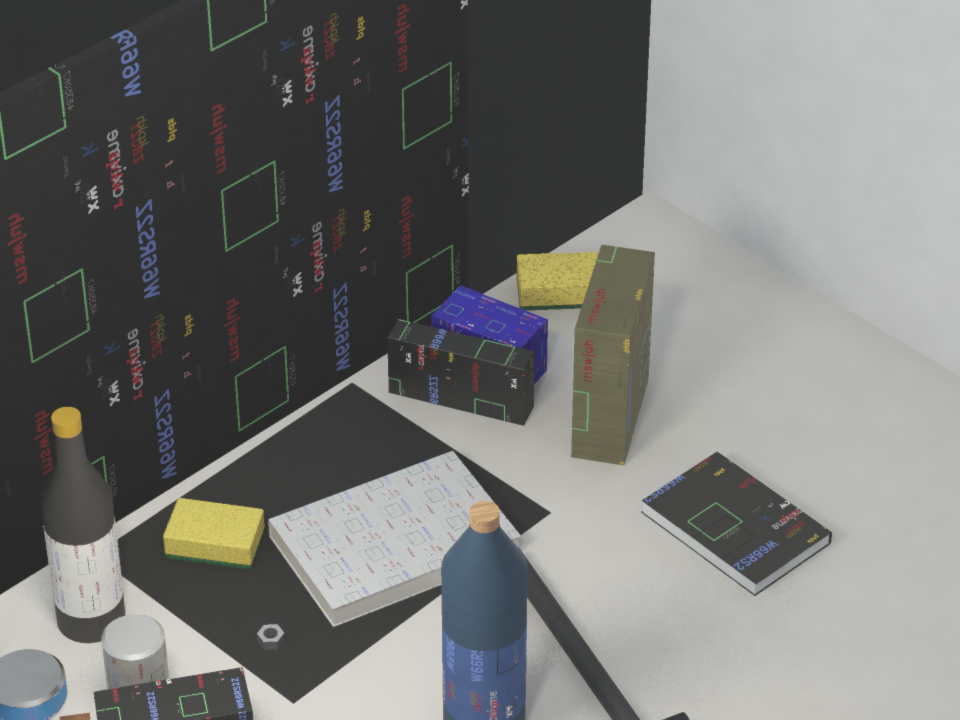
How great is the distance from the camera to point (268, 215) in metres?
3.88

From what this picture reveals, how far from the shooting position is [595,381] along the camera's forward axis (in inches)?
132.03

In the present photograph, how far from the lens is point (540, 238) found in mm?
4768

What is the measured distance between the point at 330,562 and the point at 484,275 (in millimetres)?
1484

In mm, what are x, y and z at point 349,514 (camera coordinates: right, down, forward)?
(-148, 175, 3325)

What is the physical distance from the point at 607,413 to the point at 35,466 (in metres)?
0.83

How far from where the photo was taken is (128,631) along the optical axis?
3060mm

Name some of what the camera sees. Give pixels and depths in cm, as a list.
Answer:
- sponge (554,280): 362.6 cm

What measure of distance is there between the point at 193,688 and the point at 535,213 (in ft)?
6.31

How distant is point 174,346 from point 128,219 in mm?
248

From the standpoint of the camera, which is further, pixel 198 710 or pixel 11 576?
pixel 11 576

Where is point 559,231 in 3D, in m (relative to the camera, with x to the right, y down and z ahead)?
(0.130, -0.209, 4.781)

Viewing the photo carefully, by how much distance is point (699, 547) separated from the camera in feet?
10.87

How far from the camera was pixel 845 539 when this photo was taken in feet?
10.95

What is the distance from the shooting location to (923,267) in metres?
3.50

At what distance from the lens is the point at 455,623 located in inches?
117.45

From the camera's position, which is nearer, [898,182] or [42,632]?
[42,632]

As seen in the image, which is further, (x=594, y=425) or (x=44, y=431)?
(x=44, y=431)
